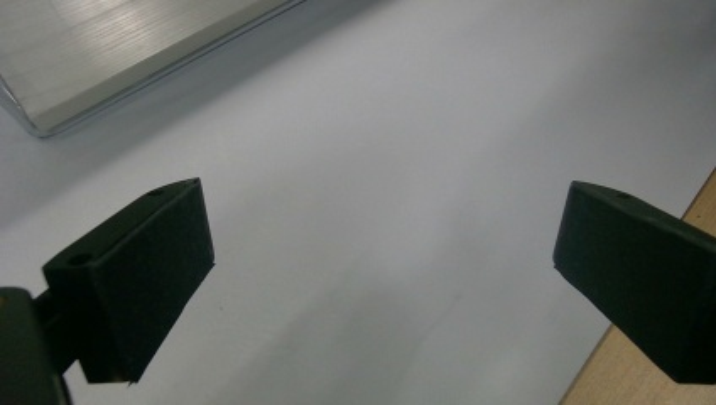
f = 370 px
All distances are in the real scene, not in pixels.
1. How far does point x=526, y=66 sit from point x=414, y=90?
Somewhere around 6.8cm.
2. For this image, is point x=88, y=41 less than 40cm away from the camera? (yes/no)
yes
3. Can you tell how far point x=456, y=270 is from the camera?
The camera is 14.6cm from point x=456, y=270.
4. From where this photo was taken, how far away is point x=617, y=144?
It's about 17.9cm away.
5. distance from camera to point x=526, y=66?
I'd say 21.1cm.
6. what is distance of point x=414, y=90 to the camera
Somewhere near 20.4cm.
